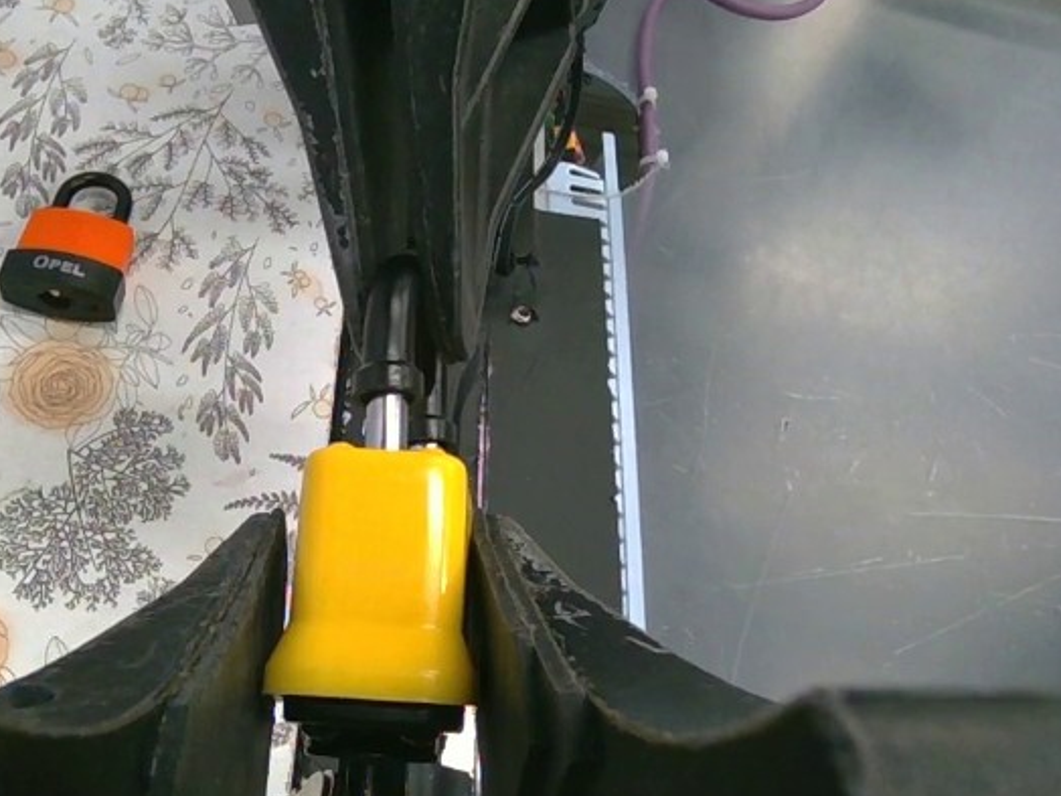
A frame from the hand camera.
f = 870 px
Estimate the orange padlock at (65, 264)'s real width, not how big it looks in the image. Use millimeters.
I'd estimate 43 millimeters.
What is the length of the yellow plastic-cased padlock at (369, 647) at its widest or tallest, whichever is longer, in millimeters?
It measures roughly 33 millimeters.
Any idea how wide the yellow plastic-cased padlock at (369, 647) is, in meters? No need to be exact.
About 0.02 meters across.
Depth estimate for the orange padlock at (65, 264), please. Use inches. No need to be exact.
Roughly 13 inches from the viewpoint.
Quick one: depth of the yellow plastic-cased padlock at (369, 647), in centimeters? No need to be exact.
The camera is 11 centimeters from the yellow plastic-cased padlock at (369, 647).
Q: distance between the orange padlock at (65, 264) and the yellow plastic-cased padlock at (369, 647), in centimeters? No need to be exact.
Looks like 28 centimeters.
